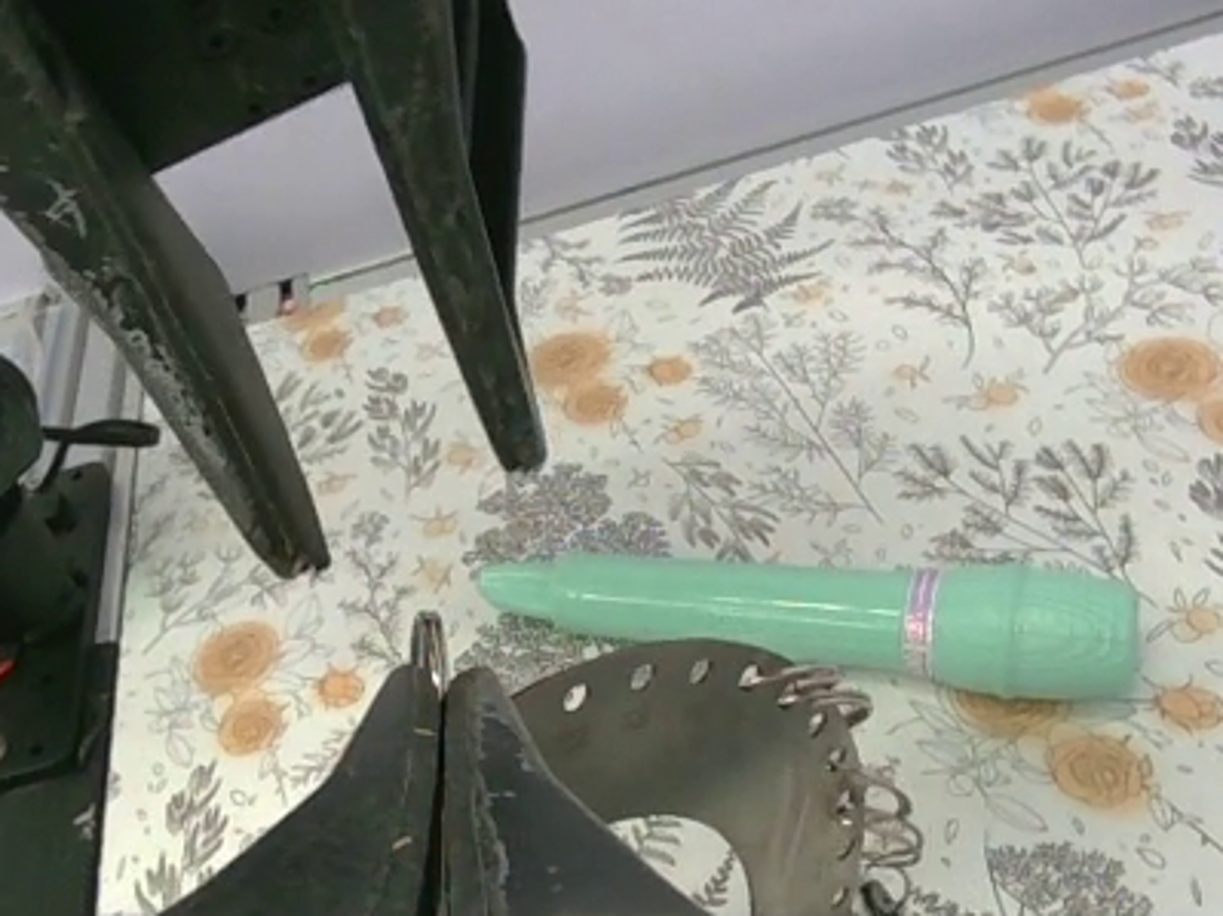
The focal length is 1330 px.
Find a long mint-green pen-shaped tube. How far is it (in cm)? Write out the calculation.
Pixel: (1003, 629)
Edge pixels: (546, 620), (1137, 634)
Apparent size = √((1137 - 546)² + (634 - 620)²) = 591 px
Actual size ≈ 20.4 cm
Distance = focal length × actual size / apparent size = 1330 × 20.4 / 591 = 45.9 cm
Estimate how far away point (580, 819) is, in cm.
9.8
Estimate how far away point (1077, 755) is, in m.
0.429
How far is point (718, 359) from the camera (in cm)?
62.3
